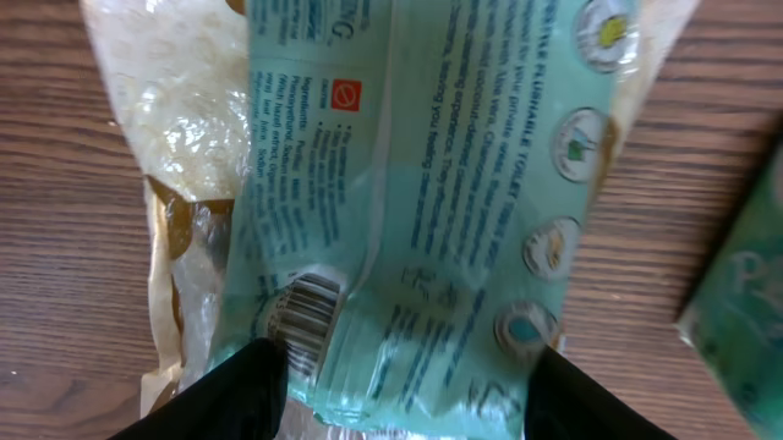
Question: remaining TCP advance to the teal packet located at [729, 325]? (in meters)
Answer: about 0.013 m

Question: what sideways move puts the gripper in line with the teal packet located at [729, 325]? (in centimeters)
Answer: 9.2 cm to the right

